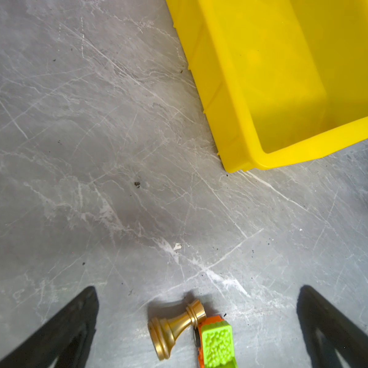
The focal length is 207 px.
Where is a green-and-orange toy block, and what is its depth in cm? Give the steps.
Pixel: (214, 343)
Edge pixels: (199, 343), (233, 341)
Apparent span = sqrt((233 - 199)^2 + (343 - 341)^2) = 34 px
True span: about 2.8 cm
Distance = focal length * true span / apparent span = 207 * 2.8 / 34 = 17.0 cm
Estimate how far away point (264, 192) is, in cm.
22.1
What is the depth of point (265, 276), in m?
0.208
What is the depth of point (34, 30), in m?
0.189
